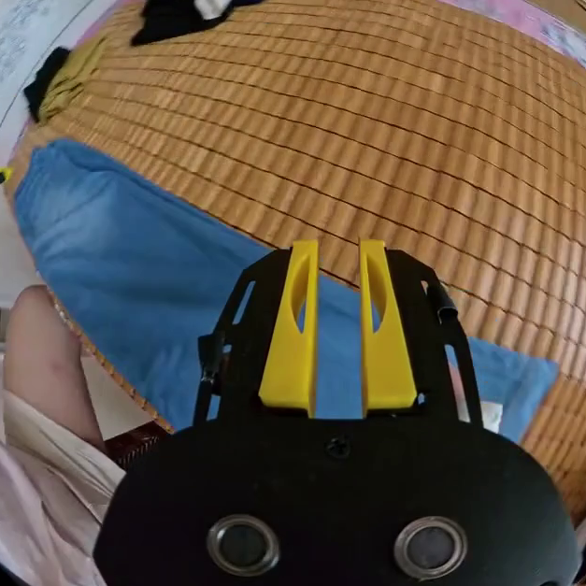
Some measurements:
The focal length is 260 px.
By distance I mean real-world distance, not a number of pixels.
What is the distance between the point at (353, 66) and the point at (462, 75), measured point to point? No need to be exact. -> 150 millimetres
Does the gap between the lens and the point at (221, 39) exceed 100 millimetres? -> yes
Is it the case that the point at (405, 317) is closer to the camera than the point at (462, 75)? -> yes
